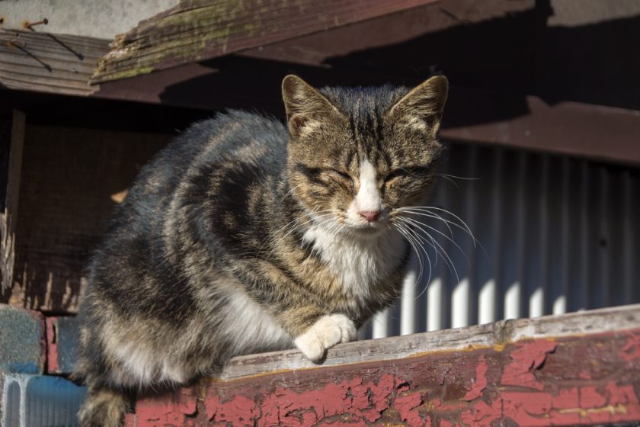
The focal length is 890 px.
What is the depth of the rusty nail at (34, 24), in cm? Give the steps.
Edges: (21, 26), (48, 22)
Real size ≈ 10.8 cm
Size in pixels = √((48 − 21)² + (26 − 22)²) = 27 px
Depth = focal length × real size ÷ size in pixels = 890 × 10.8 ÷ 27 = 356.0 cm
